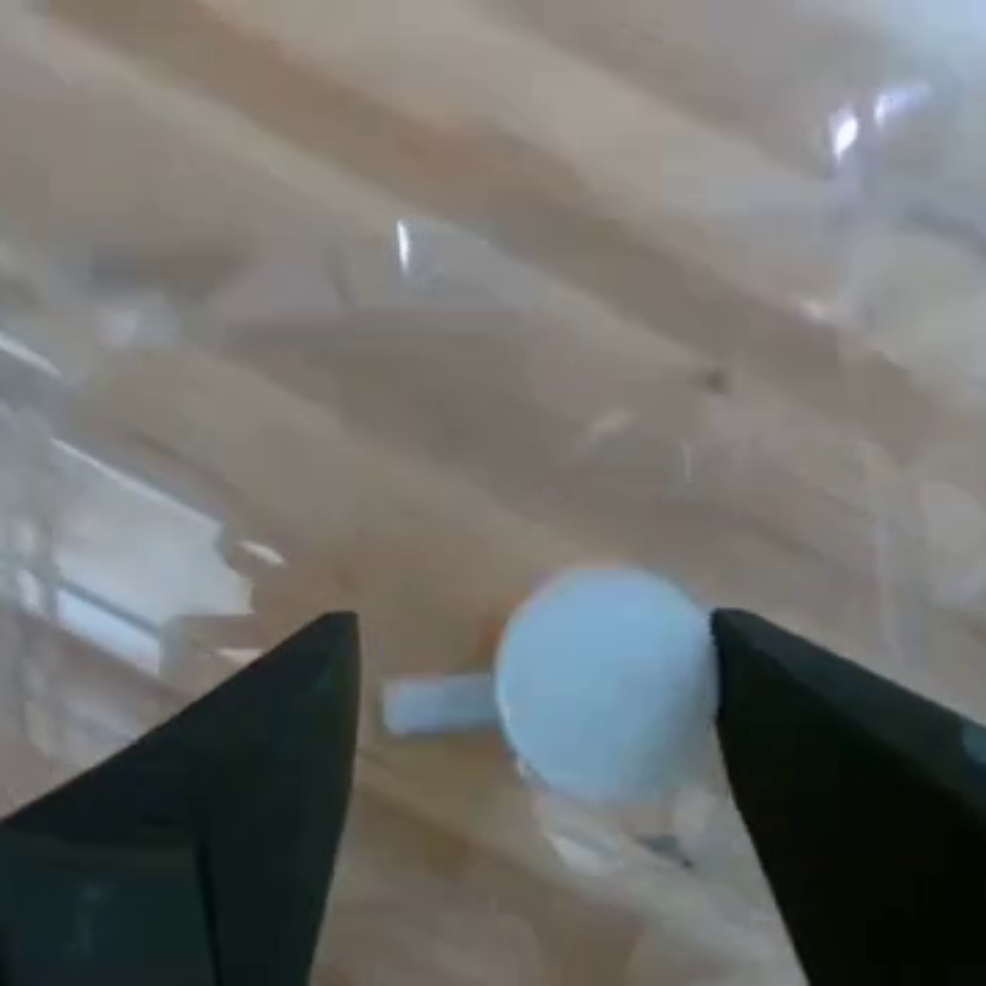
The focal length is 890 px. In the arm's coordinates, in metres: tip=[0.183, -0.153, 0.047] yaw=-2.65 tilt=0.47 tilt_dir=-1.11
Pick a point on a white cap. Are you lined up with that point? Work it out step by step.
White cap: at (606, 688)
Going straight down, the gripper lands at: (548, 641)
Gap right in the image ~ 0.005 m
Gap up in the image ~ -0.005 m
Image right, in the arm's axes = (cos(yaw), sin(yaw)) = (cos(-2.65), sin(-2.65)) = (-0.882, -0.472)
Image up, in the arm's axes = (-sin(yaw), cos(yaw)) = (0.472, -0.882)
Move = gap right * image right + gap up * image up = 0.005 * (-0.882, -0.472) + (-0.005) * (0.472, -0.882) = (-0.007, 0.002) m
Goal = tip + move = (0.183, -0.153) + (-0.007, 0.002) = (0.176, -0.151) m
Distance to move = sqrt((-0.007)**2 + 0.002**2) = 0.007 m
Lined up (within 0.02 m)? 0.007 < 0.02, so yes
